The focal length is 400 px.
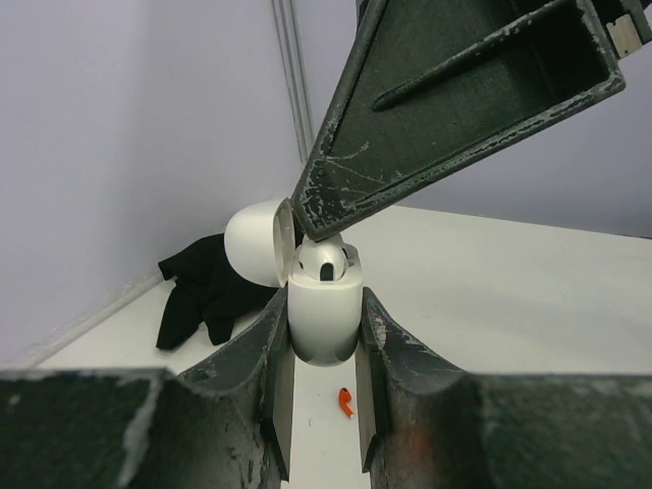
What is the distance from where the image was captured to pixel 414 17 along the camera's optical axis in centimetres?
9.6

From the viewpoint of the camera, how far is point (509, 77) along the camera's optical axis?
97mm

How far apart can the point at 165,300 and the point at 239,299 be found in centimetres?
17.5

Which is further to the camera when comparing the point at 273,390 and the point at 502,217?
the point at 502,217

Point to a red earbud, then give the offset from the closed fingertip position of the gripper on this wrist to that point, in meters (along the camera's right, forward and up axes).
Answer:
(346, 401), offset (0.018, 0.273, -0.149)

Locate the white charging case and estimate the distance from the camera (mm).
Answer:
(325, 325), 102 mm

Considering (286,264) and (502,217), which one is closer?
(286,264)

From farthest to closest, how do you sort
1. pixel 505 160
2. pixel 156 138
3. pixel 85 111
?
pixel 505 160 > pixel 156 138 > pixel 85 111

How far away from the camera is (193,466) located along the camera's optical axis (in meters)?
0.045

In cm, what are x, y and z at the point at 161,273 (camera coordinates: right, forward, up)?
(-29.1, 67.6, -5.1)

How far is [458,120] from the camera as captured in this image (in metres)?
0.097

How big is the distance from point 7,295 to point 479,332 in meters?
0.601

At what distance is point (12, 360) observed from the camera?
1.714ft

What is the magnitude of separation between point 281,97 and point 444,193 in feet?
1.353

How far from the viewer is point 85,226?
0.573 m

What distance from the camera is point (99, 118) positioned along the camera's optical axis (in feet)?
1.844

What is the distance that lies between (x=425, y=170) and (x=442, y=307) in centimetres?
47.0

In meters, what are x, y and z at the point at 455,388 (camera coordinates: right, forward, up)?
(0.013, 0.041, -0.015)

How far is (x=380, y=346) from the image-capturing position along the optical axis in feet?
0.297
